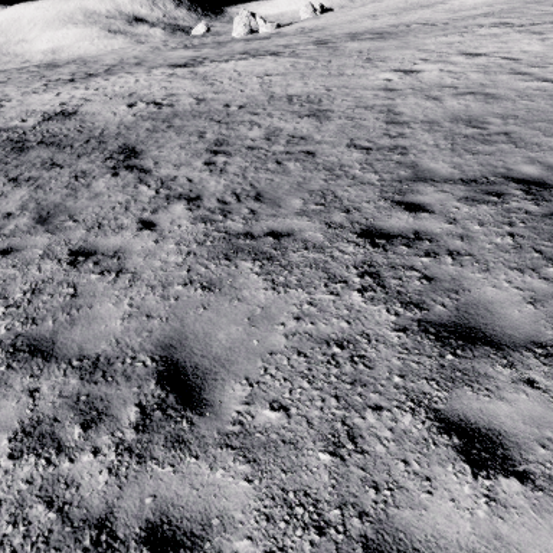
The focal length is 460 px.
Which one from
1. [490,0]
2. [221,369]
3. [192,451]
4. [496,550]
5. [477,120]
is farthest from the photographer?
[490,0]

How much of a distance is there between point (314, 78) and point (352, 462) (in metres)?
17.9

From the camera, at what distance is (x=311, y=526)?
9.23 feet

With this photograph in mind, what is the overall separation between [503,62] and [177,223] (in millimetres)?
13784

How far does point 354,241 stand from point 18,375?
3.87 m

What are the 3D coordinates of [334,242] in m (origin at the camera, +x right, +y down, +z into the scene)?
(0.77, -0.46, 5.91)

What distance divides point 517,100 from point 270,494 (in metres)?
11.6

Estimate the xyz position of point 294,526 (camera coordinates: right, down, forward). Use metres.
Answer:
(0.12, 1.45, 2.83)

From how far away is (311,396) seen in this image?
3683 mm

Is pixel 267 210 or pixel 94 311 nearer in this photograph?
pixel 94 311

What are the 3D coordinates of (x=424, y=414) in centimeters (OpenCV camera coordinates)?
(108, 98, 335)

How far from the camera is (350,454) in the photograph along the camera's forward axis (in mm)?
3178

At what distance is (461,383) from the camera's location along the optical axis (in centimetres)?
353

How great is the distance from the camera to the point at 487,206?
20.2 ft

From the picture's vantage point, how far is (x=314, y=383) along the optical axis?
12.5 ft

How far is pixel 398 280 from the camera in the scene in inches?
194

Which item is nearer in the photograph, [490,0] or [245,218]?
[245,218]

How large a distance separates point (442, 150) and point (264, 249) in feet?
15.5

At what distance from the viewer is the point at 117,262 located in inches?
250

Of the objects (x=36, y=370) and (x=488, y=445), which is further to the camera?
(x=36, y=370)

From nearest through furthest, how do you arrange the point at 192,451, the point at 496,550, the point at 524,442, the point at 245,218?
the point at 496,550 → the point at 524,442 → the point at 192,451 → the point at 245,218

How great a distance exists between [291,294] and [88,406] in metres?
2.15

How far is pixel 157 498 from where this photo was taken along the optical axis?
10.4 feet
